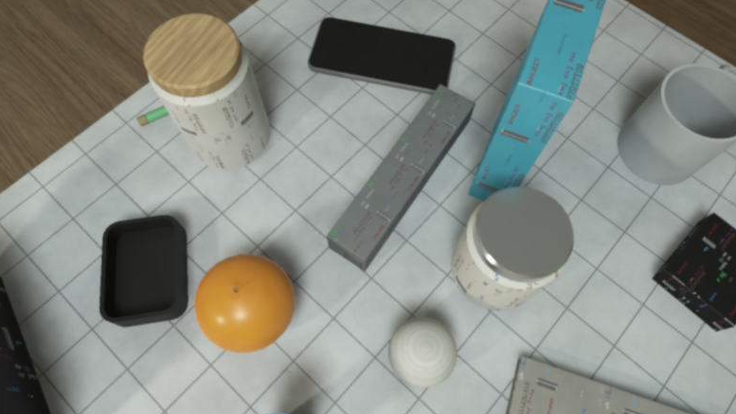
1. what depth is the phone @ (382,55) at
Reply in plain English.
About 56.9 centimeters from the camera.
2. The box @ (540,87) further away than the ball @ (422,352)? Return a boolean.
False
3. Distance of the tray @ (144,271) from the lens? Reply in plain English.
Its depth is about 47.6 centimeters.
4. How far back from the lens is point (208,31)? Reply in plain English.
41.7 centimeters.
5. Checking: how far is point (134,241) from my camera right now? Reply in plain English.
The depth is 48.8 centimeters.
